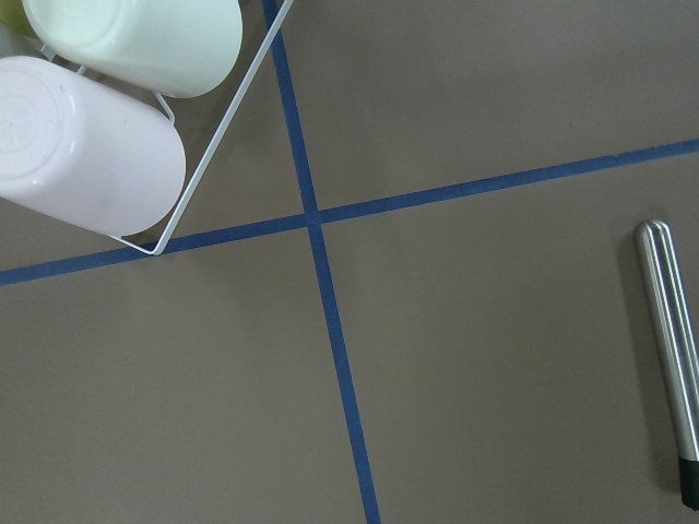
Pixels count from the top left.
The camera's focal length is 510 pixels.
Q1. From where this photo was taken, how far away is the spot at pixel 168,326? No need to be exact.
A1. 355 mm

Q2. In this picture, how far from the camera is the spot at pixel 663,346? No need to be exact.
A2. 373 mm

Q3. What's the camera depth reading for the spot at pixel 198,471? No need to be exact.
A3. 353 mm

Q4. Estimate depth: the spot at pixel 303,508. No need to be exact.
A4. 357 mm

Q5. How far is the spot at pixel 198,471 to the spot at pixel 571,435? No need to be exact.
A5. 270 mm

